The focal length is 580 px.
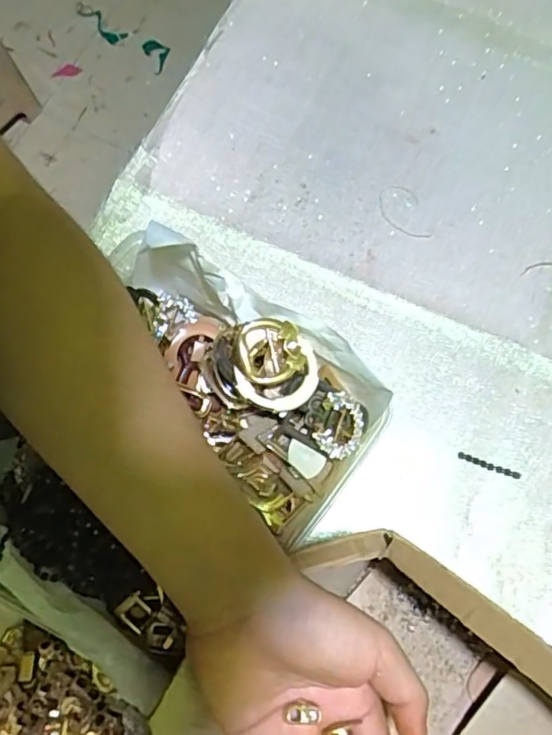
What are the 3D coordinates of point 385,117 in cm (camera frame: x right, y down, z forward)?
(8.4, -19.2, 44.0)

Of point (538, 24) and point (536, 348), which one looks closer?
point (536, 348)

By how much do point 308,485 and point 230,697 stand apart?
0.11m

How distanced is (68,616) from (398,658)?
0.16 m

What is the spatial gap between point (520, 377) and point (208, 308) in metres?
0.22

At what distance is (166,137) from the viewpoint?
1.407 ft

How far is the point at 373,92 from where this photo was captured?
44.3cm

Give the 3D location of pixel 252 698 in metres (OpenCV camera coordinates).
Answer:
(-0.010, 0.147, 0.258)

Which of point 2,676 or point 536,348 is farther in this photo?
point 536,348

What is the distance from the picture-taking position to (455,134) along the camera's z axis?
1.450 ft

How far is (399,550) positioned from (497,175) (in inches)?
12.05

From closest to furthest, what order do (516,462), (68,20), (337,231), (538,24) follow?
1. (516,462)
2. (337,231)
3. (538,24)
4. (68,20)

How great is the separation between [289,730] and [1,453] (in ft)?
0.73

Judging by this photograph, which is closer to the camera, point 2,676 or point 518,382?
point 2,676

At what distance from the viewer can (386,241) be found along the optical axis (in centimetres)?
42.3

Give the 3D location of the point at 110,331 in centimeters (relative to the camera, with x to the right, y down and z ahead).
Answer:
(-7.1, -1.6, 24.8)

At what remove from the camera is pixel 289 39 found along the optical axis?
46.2 cm

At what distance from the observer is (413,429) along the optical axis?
0.39 meters

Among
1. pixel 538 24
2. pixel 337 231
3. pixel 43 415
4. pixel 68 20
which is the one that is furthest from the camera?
pixel 68 20

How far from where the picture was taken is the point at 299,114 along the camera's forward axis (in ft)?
1.44

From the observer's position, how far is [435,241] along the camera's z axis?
42.5 cm

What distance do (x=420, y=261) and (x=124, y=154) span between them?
1031 mm

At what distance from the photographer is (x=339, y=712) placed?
10.48 inches
